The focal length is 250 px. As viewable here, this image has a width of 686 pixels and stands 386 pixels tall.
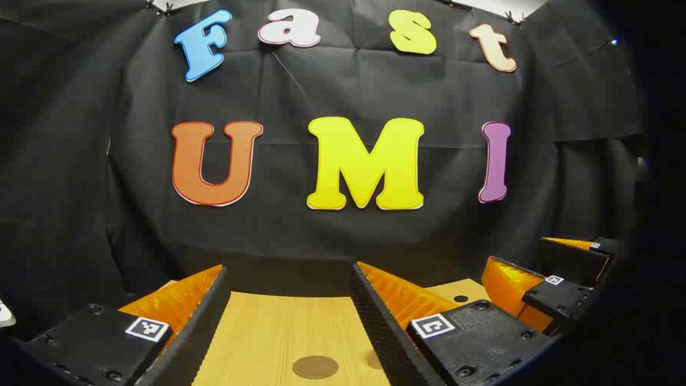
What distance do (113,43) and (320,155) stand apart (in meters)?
0.88

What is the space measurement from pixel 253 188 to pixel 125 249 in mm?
542

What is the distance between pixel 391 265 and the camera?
0.72 metres

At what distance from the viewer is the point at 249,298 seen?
60.9cm

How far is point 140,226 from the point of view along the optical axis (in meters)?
0.60

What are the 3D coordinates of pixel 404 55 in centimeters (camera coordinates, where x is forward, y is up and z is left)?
(66.3, 49.2, -22.4)

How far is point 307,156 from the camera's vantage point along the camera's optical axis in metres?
0.65

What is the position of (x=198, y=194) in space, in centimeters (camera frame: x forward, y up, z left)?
(62.1, -1.2, 41.8)

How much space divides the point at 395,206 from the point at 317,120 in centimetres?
35.3

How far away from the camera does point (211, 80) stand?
60.9cm

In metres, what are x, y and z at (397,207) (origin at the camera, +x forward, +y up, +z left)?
(0.700, -0.051, -0.161)

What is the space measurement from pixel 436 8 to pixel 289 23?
61.7 centimetres

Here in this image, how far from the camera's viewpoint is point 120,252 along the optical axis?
54.6 cm

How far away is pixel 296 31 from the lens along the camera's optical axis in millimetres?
610

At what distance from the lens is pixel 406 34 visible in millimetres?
652

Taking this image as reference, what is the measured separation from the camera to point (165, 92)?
59.9 centimetres

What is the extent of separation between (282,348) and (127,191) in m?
0.71

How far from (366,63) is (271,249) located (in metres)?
0.69
